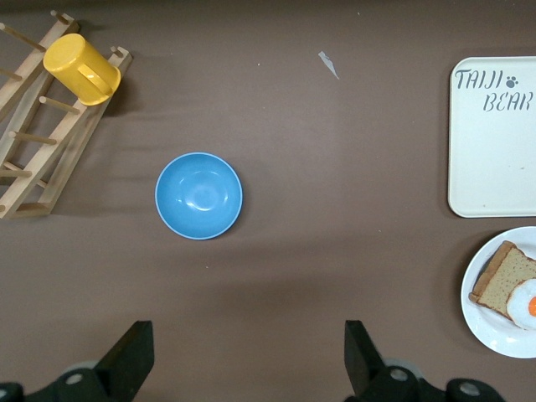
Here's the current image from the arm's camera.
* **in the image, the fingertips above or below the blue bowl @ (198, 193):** below
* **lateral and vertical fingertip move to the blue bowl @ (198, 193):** left by 0.110m, up by 0.049m
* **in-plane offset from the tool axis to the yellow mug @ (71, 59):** left by 0.251m, up by 0.230m
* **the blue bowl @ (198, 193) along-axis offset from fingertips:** 0.376m
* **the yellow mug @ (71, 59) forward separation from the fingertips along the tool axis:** 0.278m
